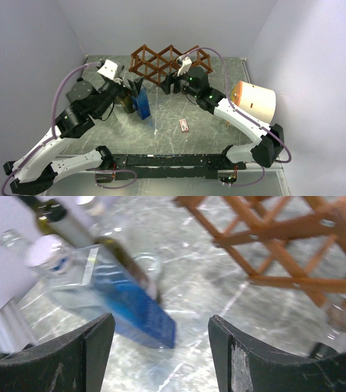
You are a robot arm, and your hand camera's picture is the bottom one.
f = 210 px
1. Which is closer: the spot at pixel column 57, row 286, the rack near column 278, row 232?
the spot at pixel column 57, row 286
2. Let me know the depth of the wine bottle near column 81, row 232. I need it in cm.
27.5 cm
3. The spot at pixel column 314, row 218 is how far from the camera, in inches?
8.2 in
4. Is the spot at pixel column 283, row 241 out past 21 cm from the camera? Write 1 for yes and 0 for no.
1
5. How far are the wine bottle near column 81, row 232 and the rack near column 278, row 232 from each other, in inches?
9.9 in
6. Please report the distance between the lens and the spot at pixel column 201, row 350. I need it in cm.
41.2 cm
